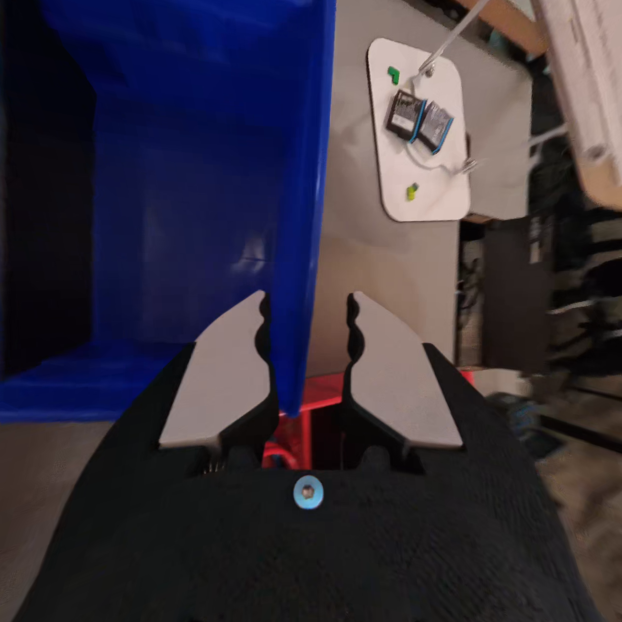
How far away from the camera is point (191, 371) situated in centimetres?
8.2

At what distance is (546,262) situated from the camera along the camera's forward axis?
41.1 centimetres

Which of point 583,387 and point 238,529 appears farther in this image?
point 583,387

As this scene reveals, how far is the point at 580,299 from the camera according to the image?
1642 mm

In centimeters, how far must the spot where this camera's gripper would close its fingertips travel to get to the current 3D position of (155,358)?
12.6

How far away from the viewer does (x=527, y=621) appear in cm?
3.6

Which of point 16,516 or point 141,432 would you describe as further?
point 16,516

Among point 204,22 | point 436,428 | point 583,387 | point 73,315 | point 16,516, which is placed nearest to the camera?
point 436,428

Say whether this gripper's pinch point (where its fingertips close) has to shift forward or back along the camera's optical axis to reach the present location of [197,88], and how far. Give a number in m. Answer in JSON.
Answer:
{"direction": "forward", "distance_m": 0.042}

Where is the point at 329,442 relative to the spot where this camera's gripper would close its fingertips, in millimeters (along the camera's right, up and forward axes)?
(19, -138, 114)

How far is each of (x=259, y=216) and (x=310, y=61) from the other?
0.354 ft

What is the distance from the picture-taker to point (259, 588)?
39mm

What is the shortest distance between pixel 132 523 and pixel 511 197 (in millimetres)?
604

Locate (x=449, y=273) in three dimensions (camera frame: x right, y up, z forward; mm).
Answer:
(211, 58, 398)

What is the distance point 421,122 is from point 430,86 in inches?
3.14

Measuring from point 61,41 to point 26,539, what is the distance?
1.156 feet

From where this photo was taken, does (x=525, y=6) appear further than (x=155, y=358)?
Yes

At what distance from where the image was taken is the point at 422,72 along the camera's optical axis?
0.33m

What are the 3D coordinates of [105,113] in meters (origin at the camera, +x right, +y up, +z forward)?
(-0.153, 0.147, 0.194)

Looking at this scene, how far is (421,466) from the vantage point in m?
0.06

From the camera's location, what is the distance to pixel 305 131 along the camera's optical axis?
156 millimetres

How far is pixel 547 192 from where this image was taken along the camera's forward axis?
1.58 meters

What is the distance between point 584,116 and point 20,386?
44.4cm

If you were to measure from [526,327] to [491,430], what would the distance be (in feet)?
1.54

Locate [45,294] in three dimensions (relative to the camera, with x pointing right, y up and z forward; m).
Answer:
(-0.158, 0.010, 0.155)

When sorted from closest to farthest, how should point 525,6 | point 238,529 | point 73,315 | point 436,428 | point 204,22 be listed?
point 238,529, point 436,428, point 204,22, point 73,315, point 525,6

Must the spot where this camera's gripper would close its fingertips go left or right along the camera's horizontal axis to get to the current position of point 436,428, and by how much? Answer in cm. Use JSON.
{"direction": "right", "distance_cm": 3.2}
